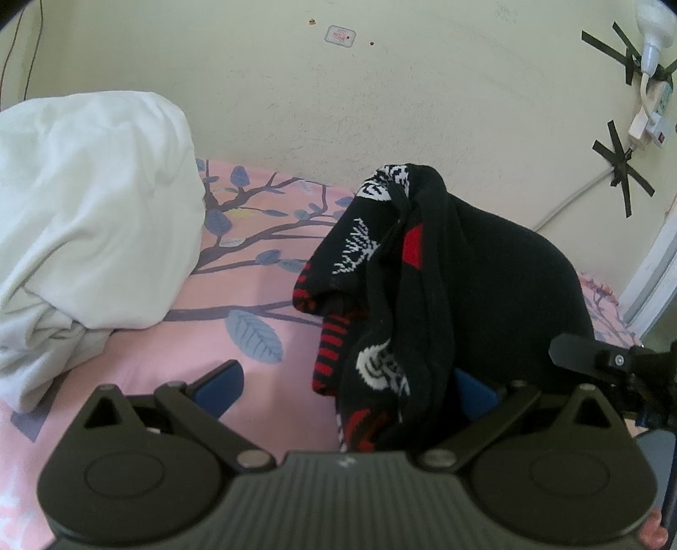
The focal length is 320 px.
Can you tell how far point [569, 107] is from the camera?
32.4 cm.

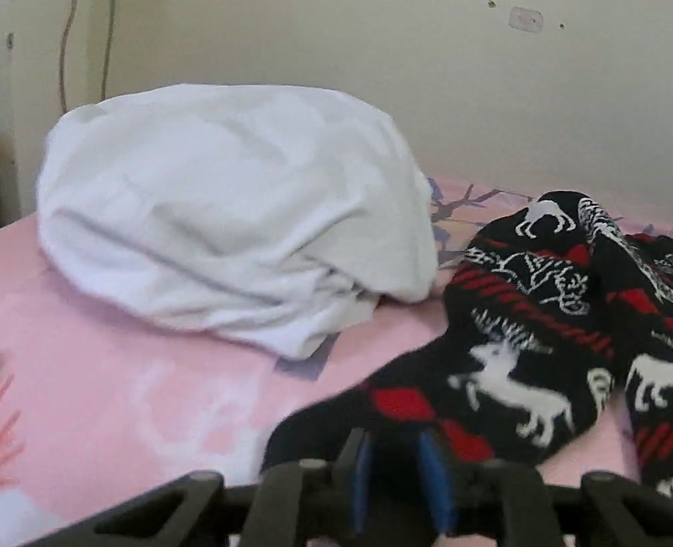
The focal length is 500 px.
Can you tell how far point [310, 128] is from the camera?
32.9 cm.

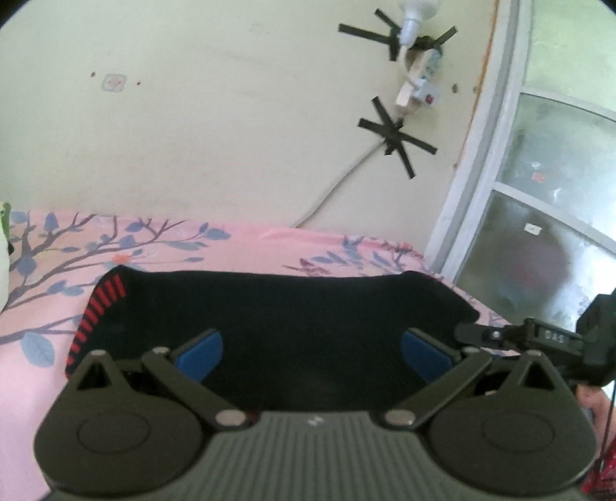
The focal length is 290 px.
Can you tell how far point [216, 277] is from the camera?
26.2 cm.

